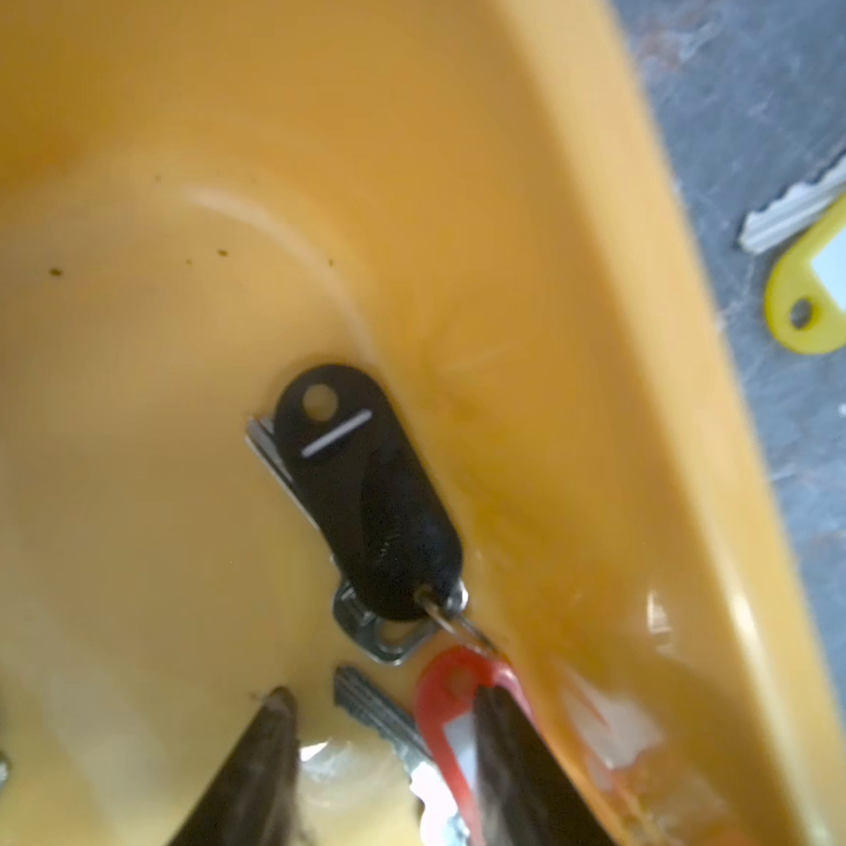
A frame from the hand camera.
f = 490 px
### how long is the black-tagged key @ (363, 488) actually, not in the image
Give it in cm.
About 4.4cm.

### How wide is the black-tagged key @ (363, 488) from the gripper's point of view? Give it in cm.
It measures about 2.2cm.

